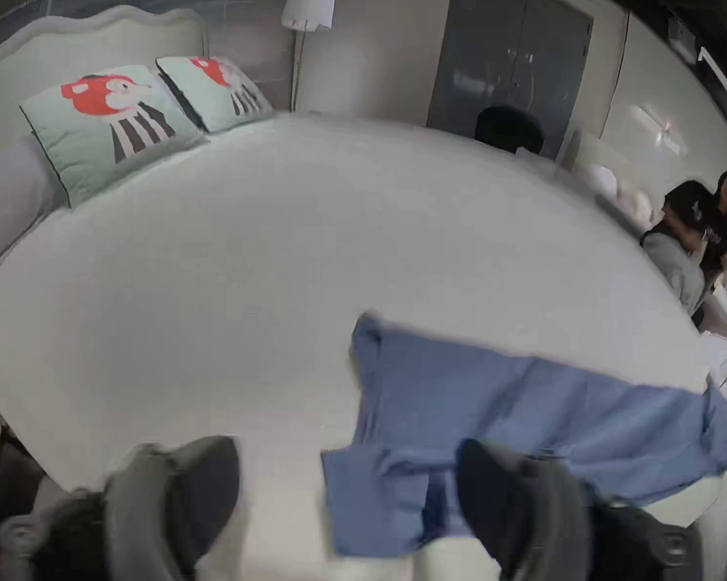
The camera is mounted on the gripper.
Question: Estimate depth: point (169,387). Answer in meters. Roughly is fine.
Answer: 0.15 meters

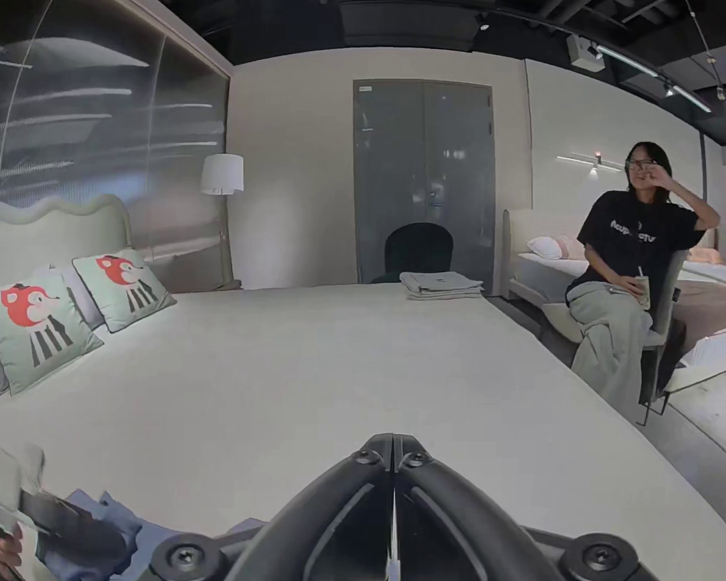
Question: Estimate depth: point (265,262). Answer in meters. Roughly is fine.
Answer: 2.99 meters

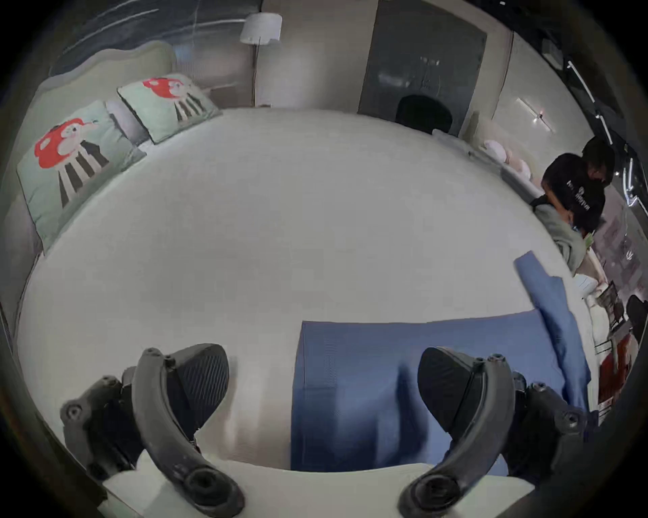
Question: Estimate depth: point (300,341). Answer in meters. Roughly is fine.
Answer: 0.12 meters

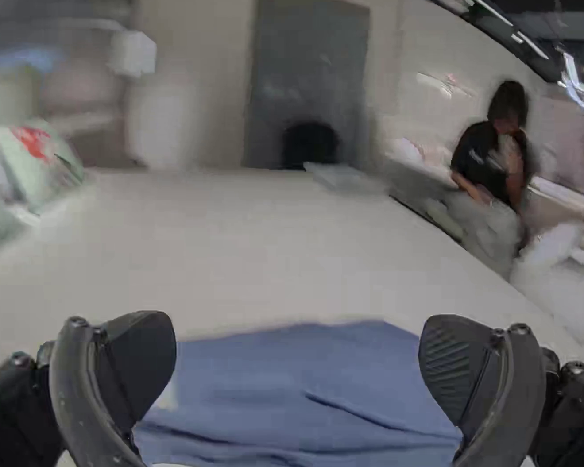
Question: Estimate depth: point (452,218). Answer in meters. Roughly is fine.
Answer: 1.09 meters

